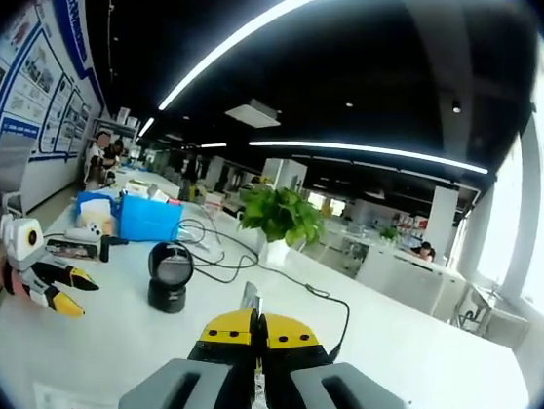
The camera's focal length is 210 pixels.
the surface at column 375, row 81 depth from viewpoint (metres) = 2.0
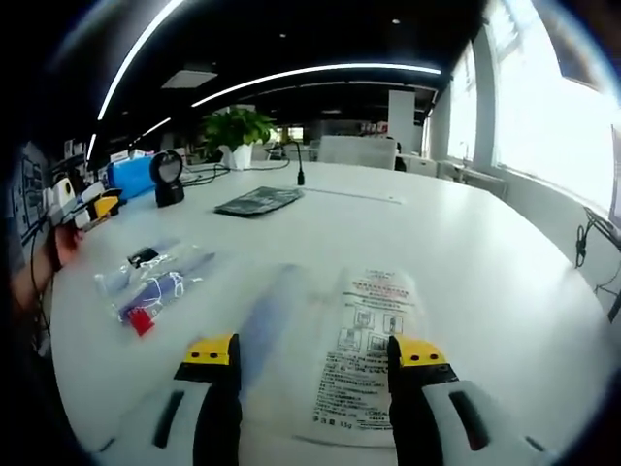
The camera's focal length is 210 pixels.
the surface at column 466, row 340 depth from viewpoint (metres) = 0.1
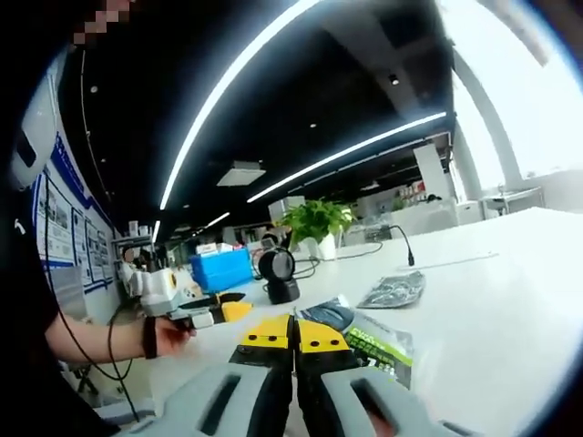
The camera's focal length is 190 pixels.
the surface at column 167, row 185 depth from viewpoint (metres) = 3.5
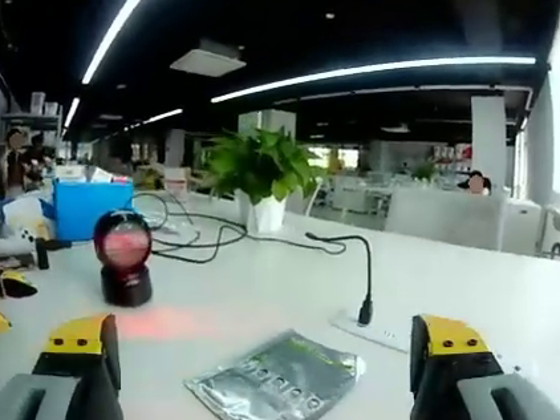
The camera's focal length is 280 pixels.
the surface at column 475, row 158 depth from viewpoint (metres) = 4.0
